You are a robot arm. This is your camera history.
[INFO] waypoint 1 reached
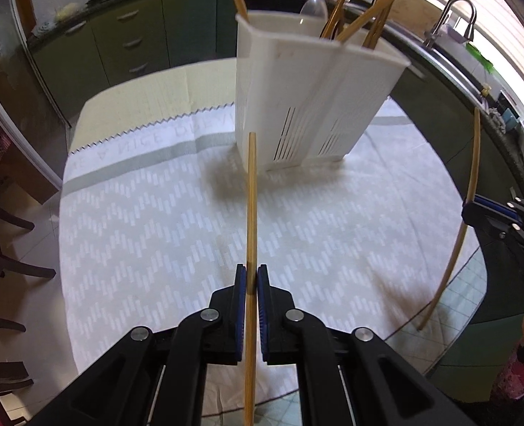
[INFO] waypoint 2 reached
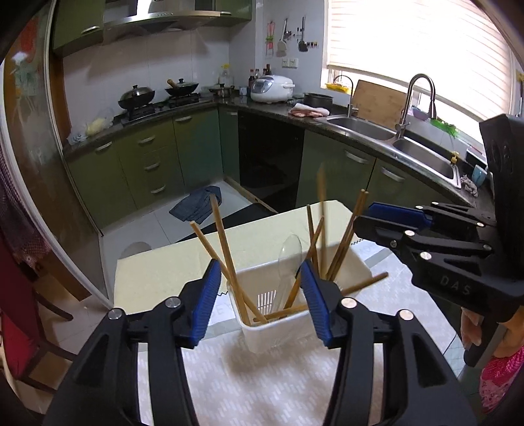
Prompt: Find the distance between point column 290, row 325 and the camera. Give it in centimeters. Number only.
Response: 17.1

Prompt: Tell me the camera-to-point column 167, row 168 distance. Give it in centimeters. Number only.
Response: 150.3

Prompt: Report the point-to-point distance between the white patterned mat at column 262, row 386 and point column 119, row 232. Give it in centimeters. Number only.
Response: 170.5

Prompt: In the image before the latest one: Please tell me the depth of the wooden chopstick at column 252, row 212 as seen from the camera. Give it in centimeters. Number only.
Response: 13.9

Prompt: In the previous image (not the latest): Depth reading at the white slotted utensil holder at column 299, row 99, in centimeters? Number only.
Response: 15.5

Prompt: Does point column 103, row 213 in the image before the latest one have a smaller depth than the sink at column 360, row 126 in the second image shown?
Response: Yes.

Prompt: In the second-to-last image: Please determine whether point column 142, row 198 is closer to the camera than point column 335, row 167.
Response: Yes.

